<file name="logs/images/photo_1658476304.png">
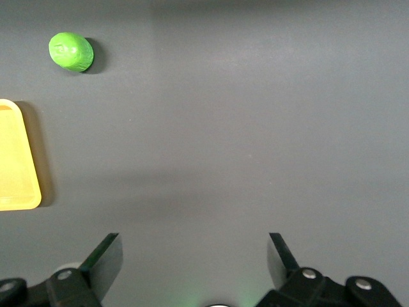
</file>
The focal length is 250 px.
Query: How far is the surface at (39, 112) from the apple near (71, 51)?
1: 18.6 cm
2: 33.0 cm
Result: 1
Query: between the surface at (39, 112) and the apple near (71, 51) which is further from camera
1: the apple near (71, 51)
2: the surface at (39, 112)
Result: 2
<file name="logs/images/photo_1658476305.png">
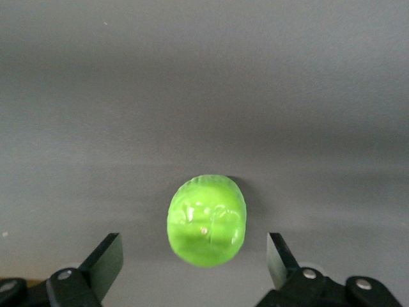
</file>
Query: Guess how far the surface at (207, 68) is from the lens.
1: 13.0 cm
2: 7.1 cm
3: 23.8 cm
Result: 3
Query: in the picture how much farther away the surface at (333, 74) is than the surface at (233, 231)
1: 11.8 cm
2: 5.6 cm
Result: 2
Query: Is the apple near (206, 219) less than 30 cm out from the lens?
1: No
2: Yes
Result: 2
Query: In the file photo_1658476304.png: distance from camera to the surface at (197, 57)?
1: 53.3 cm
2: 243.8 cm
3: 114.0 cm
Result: 1
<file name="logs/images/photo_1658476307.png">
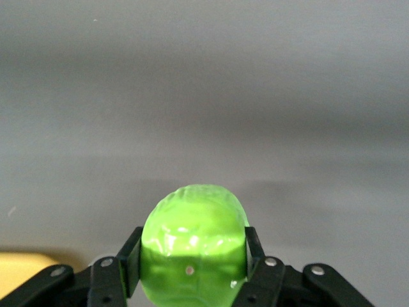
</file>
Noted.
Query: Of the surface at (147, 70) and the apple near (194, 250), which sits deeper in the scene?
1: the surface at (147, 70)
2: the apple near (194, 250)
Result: 1
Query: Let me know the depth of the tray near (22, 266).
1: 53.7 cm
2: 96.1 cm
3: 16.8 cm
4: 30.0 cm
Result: 4
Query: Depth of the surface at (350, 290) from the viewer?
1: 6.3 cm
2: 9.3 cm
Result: 2
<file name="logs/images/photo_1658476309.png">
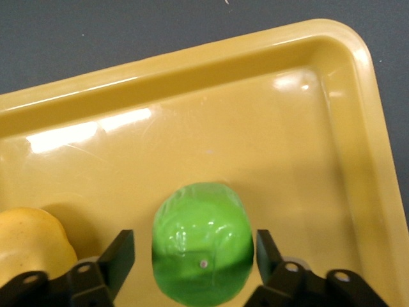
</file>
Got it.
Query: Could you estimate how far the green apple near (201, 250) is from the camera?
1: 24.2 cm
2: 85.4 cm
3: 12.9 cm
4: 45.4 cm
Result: 3
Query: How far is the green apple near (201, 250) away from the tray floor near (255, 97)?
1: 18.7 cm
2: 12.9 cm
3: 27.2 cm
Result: 2
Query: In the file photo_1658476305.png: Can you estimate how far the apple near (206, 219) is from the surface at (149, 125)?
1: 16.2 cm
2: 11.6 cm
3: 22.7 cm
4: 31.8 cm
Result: 2
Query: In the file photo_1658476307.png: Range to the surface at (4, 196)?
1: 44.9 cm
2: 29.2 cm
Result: 2
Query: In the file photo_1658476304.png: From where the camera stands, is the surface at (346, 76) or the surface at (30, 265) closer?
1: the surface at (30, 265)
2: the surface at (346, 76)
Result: 2
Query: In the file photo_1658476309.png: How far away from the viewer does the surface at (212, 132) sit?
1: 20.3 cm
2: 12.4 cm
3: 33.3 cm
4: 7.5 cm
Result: 1
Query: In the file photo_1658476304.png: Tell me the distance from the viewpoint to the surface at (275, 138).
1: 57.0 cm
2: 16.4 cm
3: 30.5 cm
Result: 1
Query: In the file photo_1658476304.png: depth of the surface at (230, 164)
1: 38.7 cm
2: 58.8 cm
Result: 2
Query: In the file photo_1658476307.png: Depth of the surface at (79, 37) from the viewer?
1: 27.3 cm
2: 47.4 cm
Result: 1
